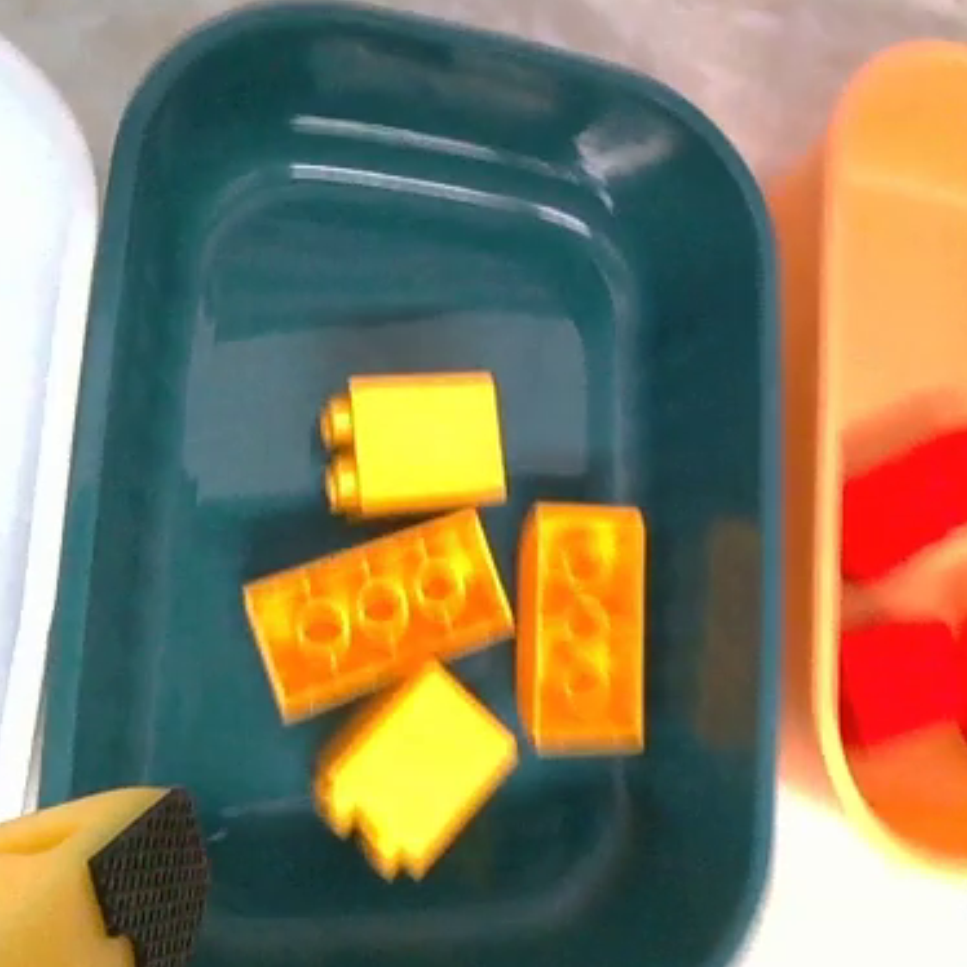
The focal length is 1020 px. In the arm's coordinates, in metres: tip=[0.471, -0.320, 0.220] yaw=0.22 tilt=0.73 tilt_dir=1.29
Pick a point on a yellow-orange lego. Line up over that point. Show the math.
Yellow-orange lego: at (355, 619)
Spot straight below the gripper: (301, 716)
Error right in the image ≈ 0.010 m
Error up in the image ≈ 0.026 m
Image right, in the arm's axes = (cos(yaw), sin(yaw)) = (cos(0.22), sin(0.22)) = (0.976, 0.218)
Image up, in the arm's axes = (-sin(yaw), cos(yaw)) = (-0.218, 0.976)
Move = error right × image right + error up × image up = 0.010 × (0.976, 0.218) + 0.026 × (-0.218, 0.976) = (0.004, 0.028) m
New position = tip + move = (0.471, -0.320) + (0.004, 0.028) = (0.475, -0.292) m
Length of the move = √(0.004² + 0.028²) = 0.028 m
Already lined up (within 0.02 m)? 0.028 ≥ 0.02, so no
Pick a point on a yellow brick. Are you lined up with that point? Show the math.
Yellow brick: at (412, 769)
Spot straight below the gripper: (301, 716)
Error right in the image ≈ 0.023 m
Error up in the image ≈ -0.011 m
Image right, in the arm's axes = (cos(yaw), sin(yaw)) = (cos(0.22), sin(0.22)) = (0.976, 0.218)
Image up, in the arm's axes = (-sin(yaw), cos(yaw)) = (-0.218, 0.976)
Move = error right × image right + error up × image up = 0.023 × (0.976, 0.218) + (-0.011) × (-0.218, 0.976) = (0.025, -0.006) m
New position = tip + move = (0.471, -0.320) + (0.025, -0.006) = (0.496, -0.326) m
Length of the move = √(0.025² + (-0.006)²) = 0.026 m
Lined up (within 0.02 m)? 0.026 ≥ 0.02, so no
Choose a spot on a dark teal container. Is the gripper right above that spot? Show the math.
Dark teal container: at (355, 192)
Spot straight below the gripper: (301, 716)
Error right in the image ≈ 0.007 m
Error up in the image ≈ 0.150 m
Image right, in the arm's axes = (cos(yaw), sin(yaw)) = (cos(0.22), sin(0.22)) = (0.976, 0.218)
Image up, in the arm's axes = (-sin(yaw), cos(yaw)) = (-0.218, 0.976)
Move = error right × image right + error up × image up = 0.007 × (0.976, 0.218) + 0.150 × (-0.218, 0.976) = (-0.026, 0.148) m
New position = tip + move = (0.471, -0.320) + (-0.026, 0.148) = (0.445, -0.172) m
Length of the move = √((-0.026)² + 0.148²) = 0.150 m
Lined up (within 0.02 m)? 0.150 ≥ 0.02, so no
